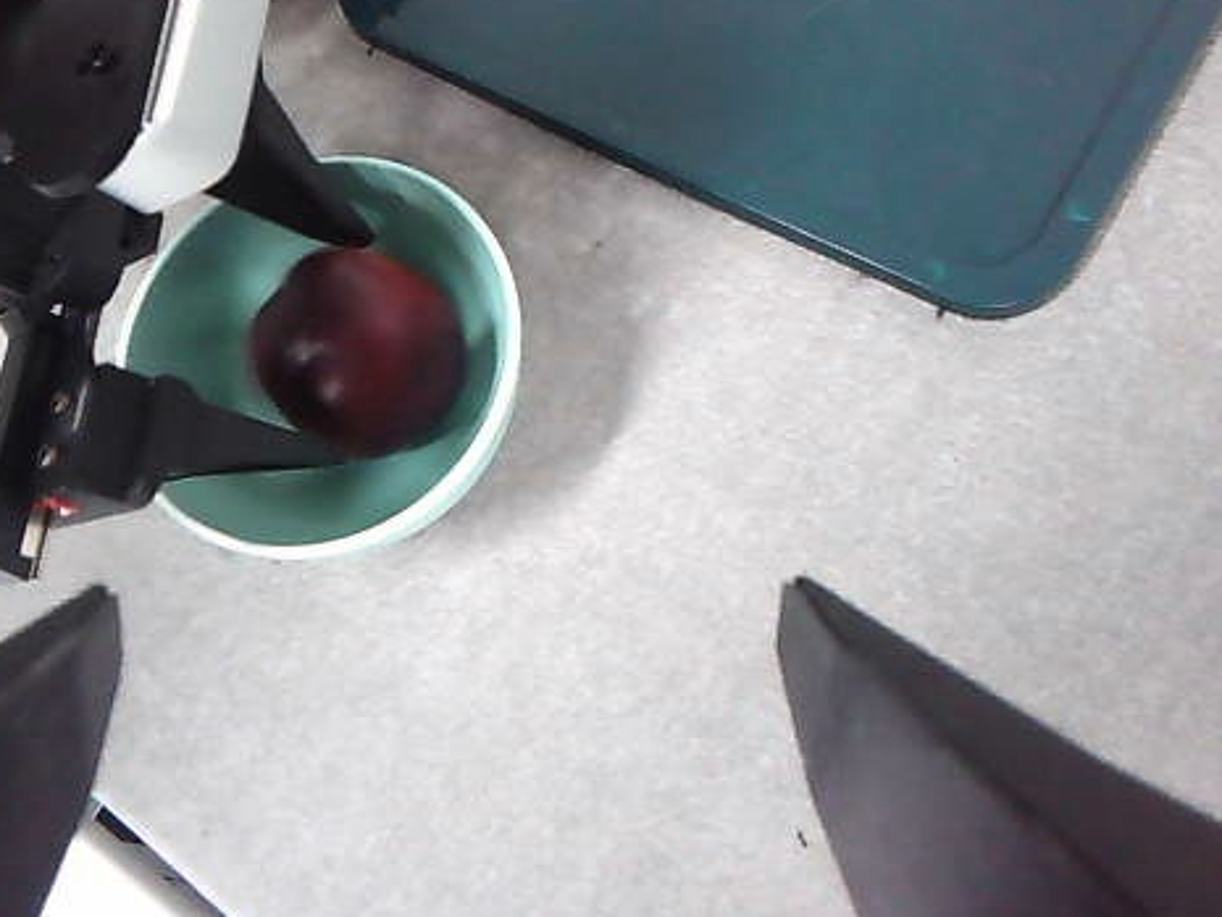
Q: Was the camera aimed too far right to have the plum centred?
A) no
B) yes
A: B) yes
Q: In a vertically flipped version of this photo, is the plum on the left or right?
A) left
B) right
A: A) left
